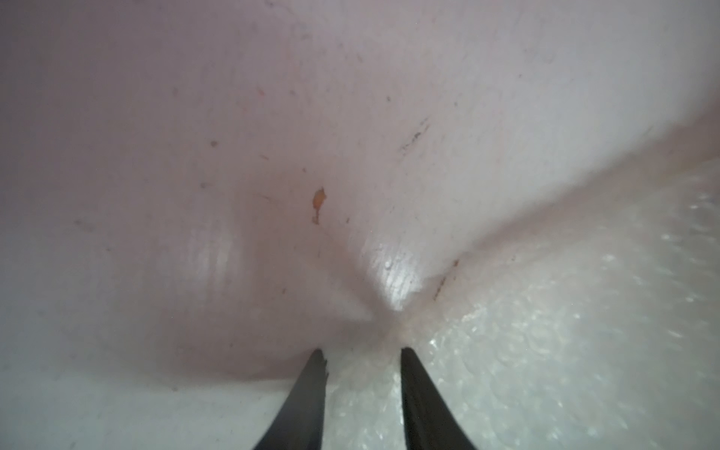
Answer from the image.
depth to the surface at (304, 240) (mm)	78
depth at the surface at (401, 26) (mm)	66
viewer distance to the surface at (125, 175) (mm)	63
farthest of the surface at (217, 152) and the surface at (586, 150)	surface at (586, 150)
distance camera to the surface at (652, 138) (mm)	92
